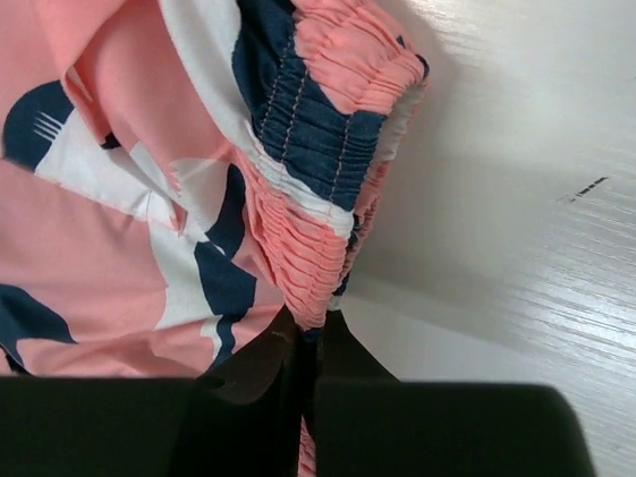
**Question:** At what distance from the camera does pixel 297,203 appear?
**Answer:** 11.0 centimetres

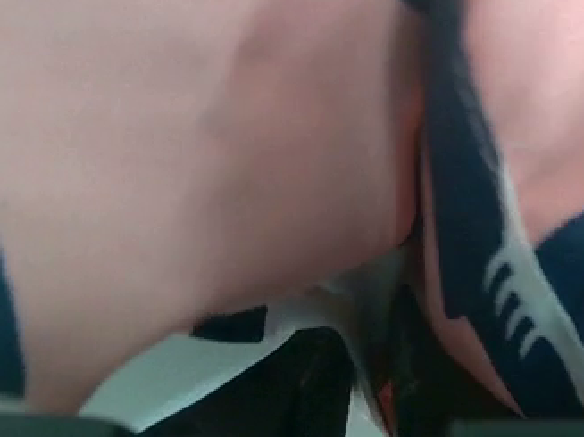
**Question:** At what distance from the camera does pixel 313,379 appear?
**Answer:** 9.7 centimetres

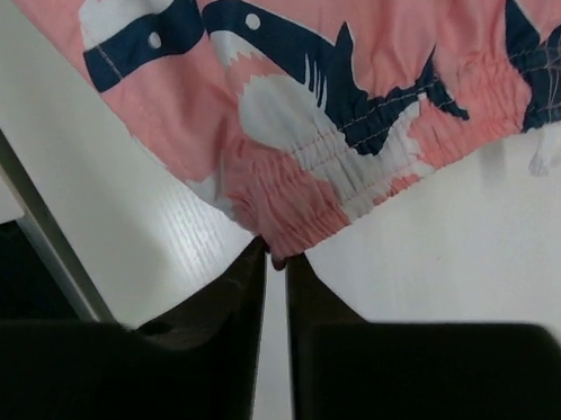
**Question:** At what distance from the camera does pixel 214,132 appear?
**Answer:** 17.2 centimetres

